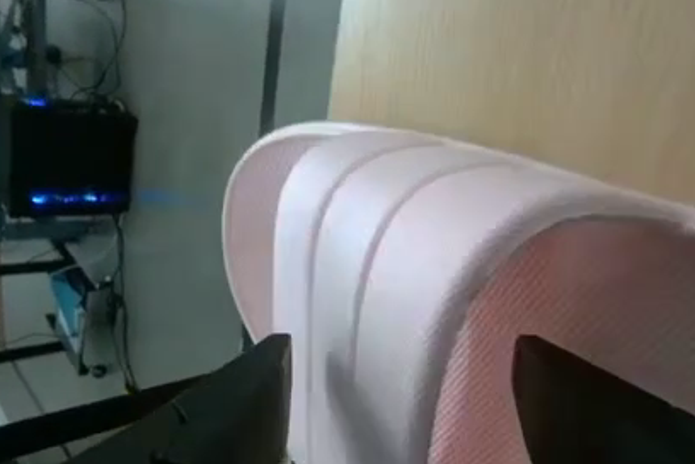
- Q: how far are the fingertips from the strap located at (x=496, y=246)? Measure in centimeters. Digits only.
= 3.1
